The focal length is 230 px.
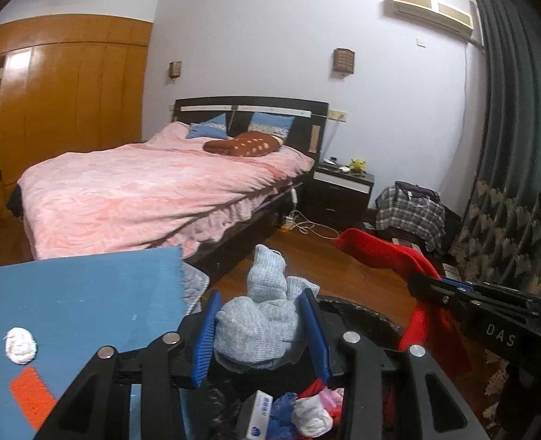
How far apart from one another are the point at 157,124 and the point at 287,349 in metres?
3.475

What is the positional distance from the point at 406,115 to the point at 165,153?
1993mm

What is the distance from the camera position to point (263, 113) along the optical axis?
202.3 centimetres

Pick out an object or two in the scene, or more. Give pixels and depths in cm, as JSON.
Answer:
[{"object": "grey sock", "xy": [261, 317], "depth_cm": 9.6}, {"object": "black bin", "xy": [365, 317], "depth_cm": 34.9}]

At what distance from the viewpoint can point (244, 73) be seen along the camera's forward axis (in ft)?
6.746

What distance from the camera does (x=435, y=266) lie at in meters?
1.436

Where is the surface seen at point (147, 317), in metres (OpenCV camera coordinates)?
(-0.190, 0.148, 0.290)

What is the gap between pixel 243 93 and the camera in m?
2.139

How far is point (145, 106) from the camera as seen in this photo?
2785mm

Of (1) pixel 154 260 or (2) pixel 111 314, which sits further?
(1) pixel 154 260

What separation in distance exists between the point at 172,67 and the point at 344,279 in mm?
3054

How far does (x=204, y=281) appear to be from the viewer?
1.816 feet

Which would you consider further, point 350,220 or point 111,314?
point 350,220

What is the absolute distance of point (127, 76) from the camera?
232.9 cm

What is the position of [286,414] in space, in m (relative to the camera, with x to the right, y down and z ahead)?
(0.031, 0.314, 0.270)

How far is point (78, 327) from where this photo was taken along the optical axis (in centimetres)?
22.8

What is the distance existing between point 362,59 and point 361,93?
35.1 centimetres

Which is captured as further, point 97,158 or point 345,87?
point 345,87
